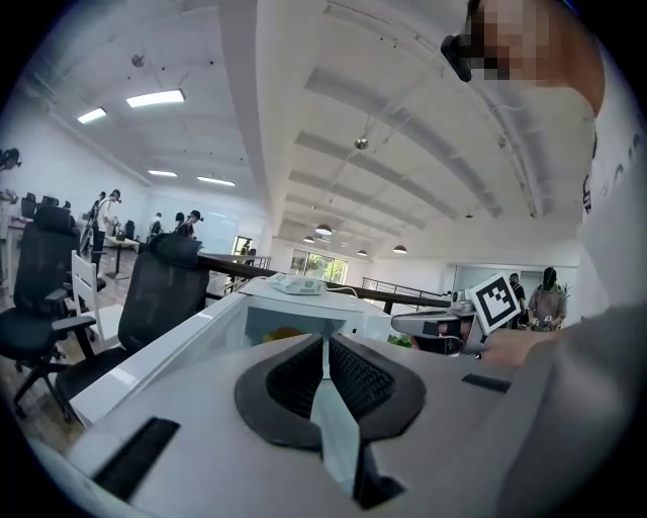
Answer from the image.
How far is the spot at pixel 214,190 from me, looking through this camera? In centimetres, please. About 424.4 cm
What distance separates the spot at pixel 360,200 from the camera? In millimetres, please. About 4964 mm
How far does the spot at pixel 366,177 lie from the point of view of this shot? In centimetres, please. About 390.9 cm
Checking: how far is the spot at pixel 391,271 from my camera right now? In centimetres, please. About 601.0 cm
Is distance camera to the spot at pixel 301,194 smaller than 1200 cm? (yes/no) Yes
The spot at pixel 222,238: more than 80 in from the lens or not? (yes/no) Yes
